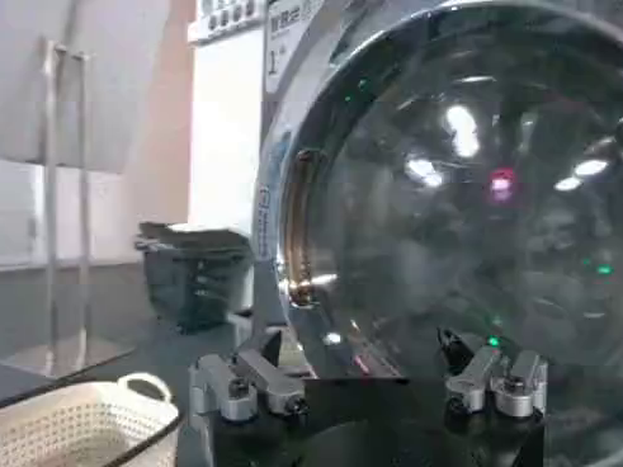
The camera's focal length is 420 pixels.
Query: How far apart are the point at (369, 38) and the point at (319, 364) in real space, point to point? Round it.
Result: Approx. 37 centimetres
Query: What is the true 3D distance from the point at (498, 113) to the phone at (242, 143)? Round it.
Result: Not found
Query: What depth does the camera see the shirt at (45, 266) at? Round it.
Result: Shirt not found
